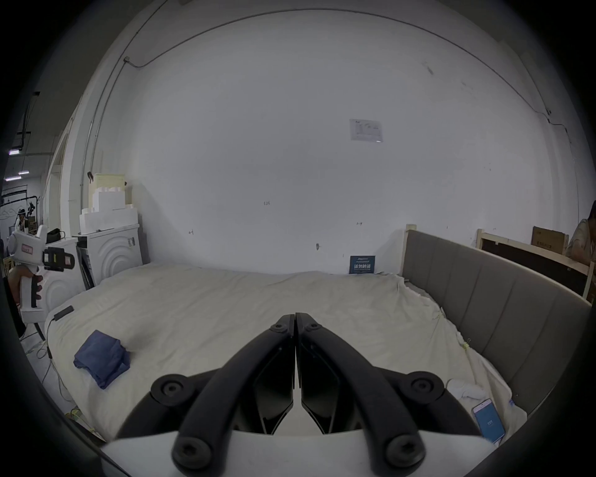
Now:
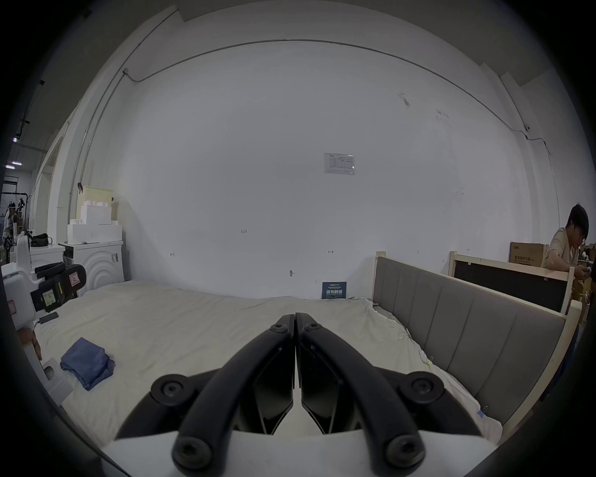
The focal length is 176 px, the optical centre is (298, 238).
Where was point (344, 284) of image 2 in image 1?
[372, 258]
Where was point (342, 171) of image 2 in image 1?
[369, 138]
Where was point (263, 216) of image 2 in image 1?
[286, 187]
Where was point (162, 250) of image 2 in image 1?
[180, 229]
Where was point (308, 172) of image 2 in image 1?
[333, 139]
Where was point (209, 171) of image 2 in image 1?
[226, 143]
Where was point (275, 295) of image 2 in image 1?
[300, 270]
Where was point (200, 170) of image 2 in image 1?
[216, 143]
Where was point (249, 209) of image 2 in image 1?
[271, 180]
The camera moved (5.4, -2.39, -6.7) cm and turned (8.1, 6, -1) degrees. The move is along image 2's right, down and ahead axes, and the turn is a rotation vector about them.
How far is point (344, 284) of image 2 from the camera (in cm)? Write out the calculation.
Same point in image 1: (372, 258)
Lens distortion: small
With the camera's turn undone = (372, 258) rotated by (-8.1, -6, 1) degrees = (352, 284)
Disparity in x = 352 - 344 = 8 px, too small to triangulate
Depth by eye: about 123.0 cm
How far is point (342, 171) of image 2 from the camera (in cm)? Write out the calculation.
Same point in image 1: (369, 138)
Lens distortion: too large to triangulate
Depth by eye: about 120.2 cm
